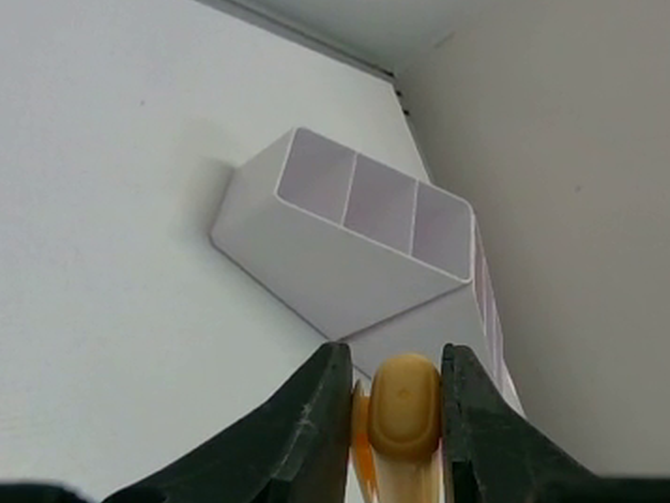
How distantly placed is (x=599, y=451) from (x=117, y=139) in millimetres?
654

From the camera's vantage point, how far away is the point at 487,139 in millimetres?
949

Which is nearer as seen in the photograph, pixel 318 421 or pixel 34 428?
pixel 318 421

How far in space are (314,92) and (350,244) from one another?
28.9 cm

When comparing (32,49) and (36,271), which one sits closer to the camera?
(36,271)

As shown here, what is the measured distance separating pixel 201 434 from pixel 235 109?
0.968 feet

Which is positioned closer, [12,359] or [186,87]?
[12,359]

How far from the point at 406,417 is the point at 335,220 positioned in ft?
1.325

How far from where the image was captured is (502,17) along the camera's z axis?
36.97 inches

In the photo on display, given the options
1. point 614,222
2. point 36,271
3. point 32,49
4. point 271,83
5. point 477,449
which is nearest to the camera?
point 477,449

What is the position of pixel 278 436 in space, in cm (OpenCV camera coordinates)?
(-0.7, 2.4, 9.6)

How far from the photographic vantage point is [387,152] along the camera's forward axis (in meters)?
0.841

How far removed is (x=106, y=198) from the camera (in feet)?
1.602

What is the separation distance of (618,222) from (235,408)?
1.807 ft

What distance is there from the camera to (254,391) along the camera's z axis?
514 mm

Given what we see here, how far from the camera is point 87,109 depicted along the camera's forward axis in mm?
510

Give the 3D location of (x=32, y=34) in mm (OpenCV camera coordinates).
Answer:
(-194, -140, 503)

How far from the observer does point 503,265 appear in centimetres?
93.0

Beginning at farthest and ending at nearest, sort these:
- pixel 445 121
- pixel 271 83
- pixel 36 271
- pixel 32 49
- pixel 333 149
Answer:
pixel 445 121 → pixel 271 83 → pixel 333 149 → pixel 32 49 → pixel 36 271

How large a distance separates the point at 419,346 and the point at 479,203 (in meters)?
0.412

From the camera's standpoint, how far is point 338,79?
2.691ft

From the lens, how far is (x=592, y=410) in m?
0.857

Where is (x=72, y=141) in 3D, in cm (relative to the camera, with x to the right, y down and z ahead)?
(-16.4, -6.9, 48.7)
